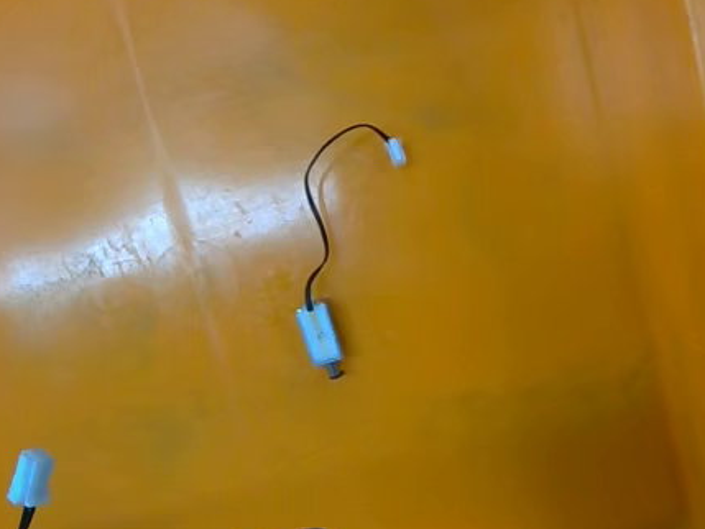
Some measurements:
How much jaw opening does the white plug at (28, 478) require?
1.5 cm
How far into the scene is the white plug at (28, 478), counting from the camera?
25.2 cm
